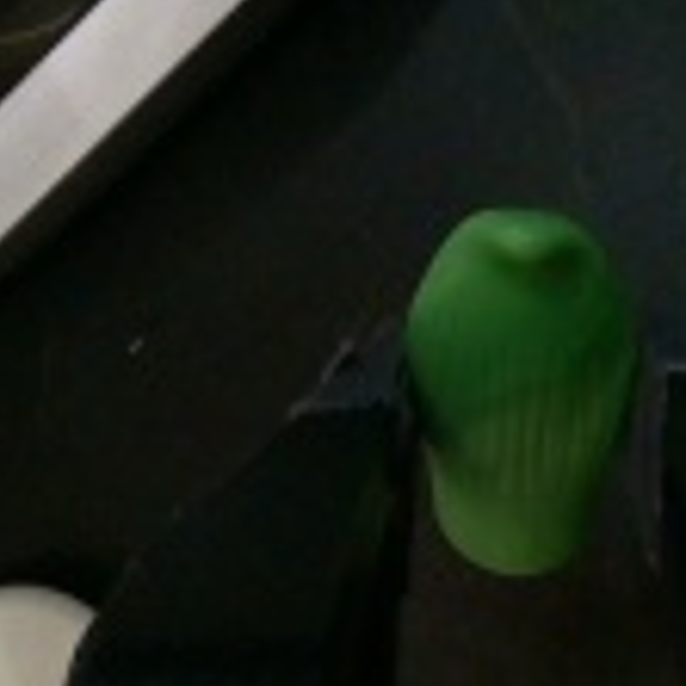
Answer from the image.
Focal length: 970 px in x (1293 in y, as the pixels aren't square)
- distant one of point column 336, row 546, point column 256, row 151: point column 256, row 151
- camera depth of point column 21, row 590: 24.1 cm
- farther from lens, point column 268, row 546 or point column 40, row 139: point column 40, row 139
